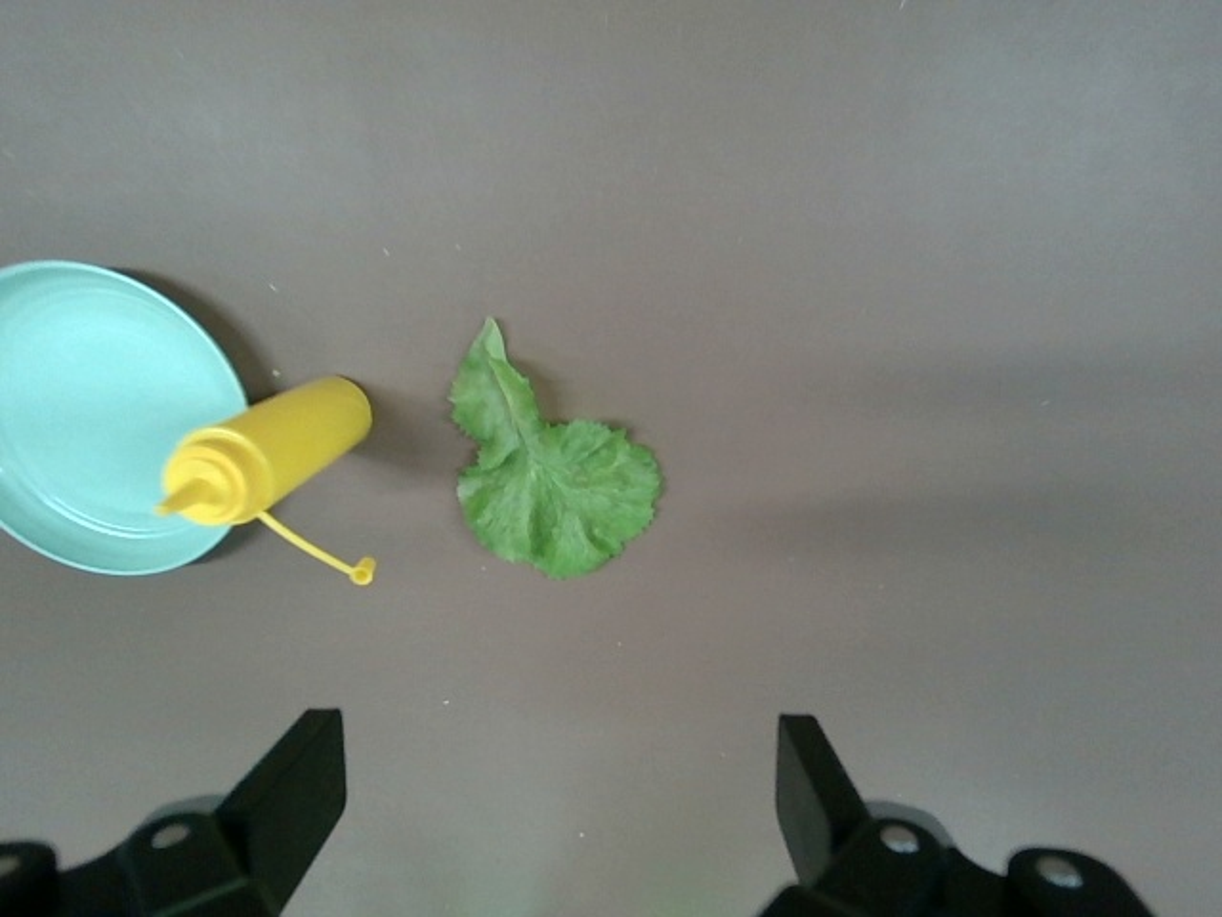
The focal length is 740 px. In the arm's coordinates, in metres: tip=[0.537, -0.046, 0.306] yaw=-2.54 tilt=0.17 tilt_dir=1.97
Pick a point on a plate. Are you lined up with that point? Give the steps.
Plate: pixel (107, 371)
Where the gripper would land: (610, 419)
Offset right in the picture ≈ -0.315 m
Offset up in the picture ≈ 0.033 m
Picture right, in the arm's axes = (cos(yaw), sin(yaw)) = (cos(-2.54), sin(-2.54)) = (-0.824, -0.566)
Picture up, in the arm's axes = (-sin(yaw), cos(yaw)) = (0.566, -0.824)
Move = offset right × picture right + offset up × picture up = -0.315 × (-0.824, -0.566) + 0.033 × (0.566, -0.824) = (0.278, 0.151) m
Target = tip + move = (0.537, -0.046) + (0.278, 0.151) = (0.815, 0.105) m
Distance to move = √(0.278² + 0.151²) = 0.316 m
Lined up (within 0.02 m)? 0.316 ≥ 0.02, so no
